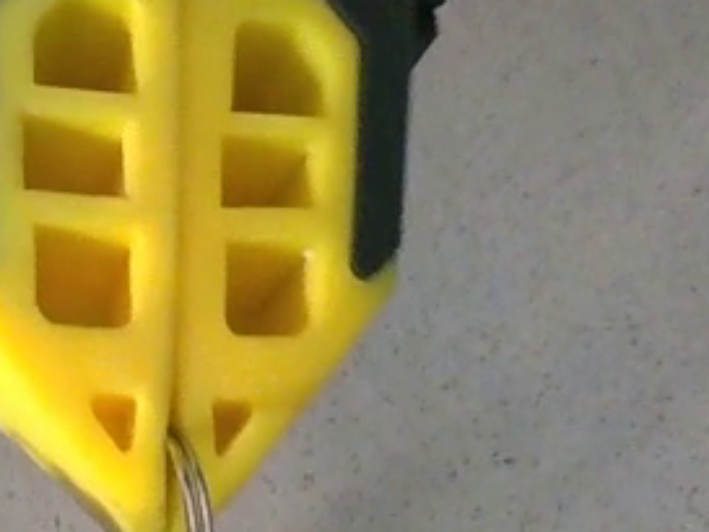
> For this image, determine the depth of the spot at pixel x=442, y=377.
Roughly 447 mm
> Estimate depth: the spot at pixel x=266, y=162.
Roughly 111 mm
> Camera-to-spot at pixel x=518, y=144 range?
Roughly 566 mm
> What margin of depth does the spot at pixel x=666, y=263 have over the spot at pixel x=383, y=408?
Roughly 117 mm
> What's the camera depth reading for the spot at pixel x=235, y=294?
Roughly 113 mm
